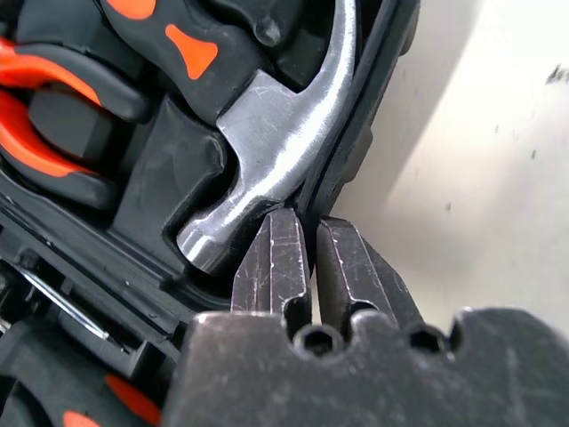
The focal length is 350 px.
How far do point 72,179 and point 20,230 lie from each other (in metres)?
0.04

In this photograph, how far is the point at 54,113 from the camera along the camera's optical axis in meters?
0.14

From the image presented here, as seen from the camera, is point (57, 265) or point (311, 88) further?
point (57, 265)

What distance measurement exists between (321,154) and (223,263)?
5.1 centimetres

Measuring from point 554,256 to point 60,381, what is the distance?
7.46 inches

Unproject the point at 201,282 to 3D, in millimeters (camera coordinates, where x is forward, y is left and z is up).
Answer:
(116, 26, -23)

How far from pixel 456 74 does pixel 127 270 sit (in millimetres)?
133

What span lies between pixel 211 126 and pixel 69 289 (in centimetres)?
10.1

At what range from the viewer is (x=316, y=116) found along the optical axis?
0.10 m

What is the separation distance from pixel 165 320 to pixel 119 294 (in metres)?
0.02

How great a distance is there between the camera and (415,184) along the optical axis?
0.419ft

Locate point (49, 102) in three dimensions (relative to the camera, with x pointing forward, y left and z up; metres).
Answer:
(0.140, 0.092, 0.044)

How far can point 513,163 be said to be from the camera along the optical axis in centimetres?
11.7

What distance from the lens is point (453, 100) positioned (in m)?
0.12

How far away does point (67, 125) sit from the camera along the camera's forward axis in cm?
13.8

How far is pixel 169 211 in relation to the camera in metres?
0.13

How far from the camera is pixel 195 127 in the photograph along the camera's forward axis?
120mm

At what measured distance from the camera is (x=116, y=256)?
0.397 feet

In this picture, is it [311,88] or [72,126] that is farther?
[72,126]

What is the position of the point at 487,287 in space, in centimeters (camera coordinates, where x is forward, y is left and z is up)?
(12.1, -7.3, -2.6)
